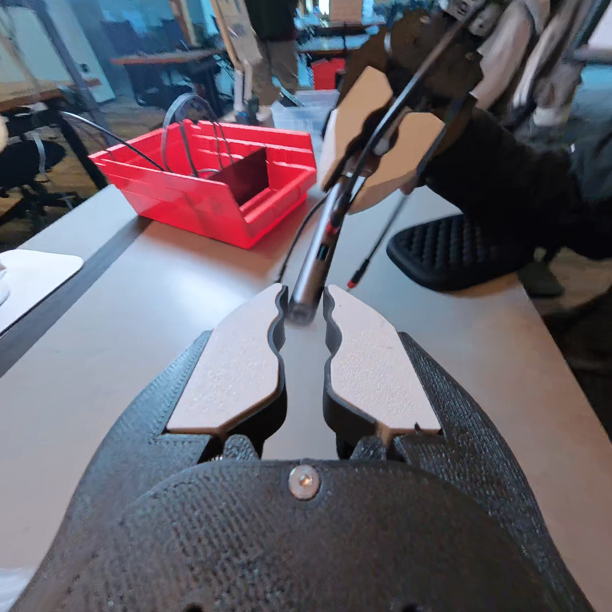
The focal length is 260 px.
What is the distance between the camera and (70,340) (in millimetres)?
292

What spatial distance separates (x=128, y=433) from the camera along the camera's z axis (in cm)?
6.2

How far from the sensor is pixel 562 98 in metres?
0.643

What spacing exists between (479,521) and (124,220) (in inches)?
23.29

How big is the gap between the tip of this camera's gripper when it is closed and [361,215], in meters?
0.347

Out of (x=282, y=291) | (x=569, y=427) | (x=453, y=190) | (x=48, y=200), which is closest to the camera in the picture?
(x=282, y=291)

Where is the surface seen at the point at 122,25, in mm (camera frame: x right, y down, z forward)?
(-1819, -2788, 2551)

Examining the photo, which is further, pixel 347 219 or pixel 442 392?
pixel 347 219

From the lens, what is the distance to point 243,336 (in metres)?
0.092

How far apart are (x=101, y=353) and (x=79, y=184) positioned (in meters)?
2.989

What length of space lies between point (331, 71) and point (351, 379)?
1.569 m

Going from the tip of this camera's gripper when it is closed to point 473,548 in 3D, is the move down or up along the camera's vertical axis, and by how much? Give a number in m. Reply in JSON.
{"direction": "down", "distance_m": 0.049}

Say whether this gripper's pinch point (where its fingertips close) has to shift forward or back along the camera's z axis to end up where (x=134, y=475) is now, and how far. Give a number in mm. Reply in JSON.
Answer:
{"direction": "back", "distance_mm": 90}

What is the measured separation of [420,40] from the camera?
0.593 ft

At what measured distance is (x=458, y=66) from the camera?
182 millimetres

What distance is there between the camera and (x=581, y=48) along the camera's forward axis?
45.8 centimetres

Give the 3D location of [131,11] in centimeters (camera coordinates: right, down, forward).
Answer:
(-254.8, -431.0, 375.5)

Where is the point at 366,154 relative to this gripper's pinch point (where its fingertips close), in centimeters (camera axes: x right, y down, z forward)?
(4.0, -9.2, 2.7)

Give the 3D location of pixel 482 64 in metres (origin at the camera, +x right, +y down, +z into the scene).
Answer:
(0.455, -0.623, 0.663)

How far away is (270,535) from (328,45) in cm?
306.0

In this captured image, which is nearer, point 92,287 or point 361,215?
point 92,287

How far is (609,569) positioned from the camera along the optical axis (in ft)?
0.516

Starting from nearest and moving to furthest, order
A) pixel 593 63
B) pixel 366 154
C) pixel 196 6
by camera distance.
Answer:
pixel 366 154, pixel 593 63, pixel 196 6

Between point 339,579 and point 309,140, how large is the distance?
0.499 meters

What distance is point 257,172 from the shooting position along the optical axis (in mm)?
473

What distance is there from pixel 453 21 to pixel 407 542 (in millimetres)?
293
